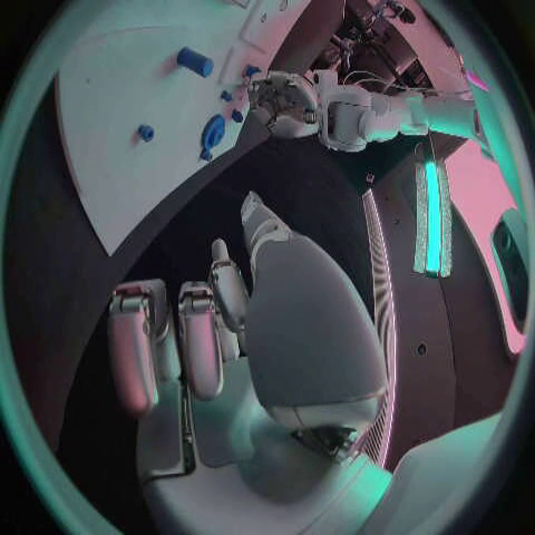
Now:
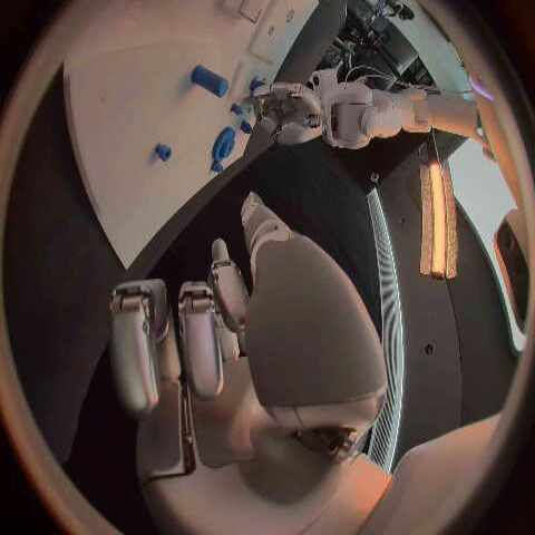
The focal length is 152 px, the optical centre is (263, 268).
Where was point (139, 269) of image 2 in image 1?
[124, 257]
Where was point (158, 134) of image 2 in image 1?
[144, 116]
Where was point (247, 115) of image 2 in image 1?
[239, 104]
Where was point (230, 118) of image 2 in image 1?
[220, 105]
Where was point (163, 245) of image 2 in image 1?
[150, 234]
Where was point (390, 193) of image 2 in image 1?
[385, 194]
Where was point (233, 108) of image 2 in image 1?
[223, 95]
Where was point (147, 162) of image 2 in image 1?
[132, 143]
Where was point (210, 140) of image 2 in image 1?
[198, 127]
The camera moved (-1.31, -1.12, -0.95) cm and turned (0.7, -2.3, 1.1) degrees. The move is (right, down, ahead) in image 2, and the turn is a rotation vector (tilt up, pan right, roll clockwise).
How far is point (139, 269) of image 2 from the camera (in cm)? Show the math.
Same point in image 1: (124, 257)
Lens distortion: too large to triangulate
Depth ~ 24.9 cm
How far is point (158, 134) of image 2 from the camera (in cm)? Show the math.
Same point in image 1: (144, 116)
Lens distortion: too large to triangulate
Depth ~ 11.3 cm
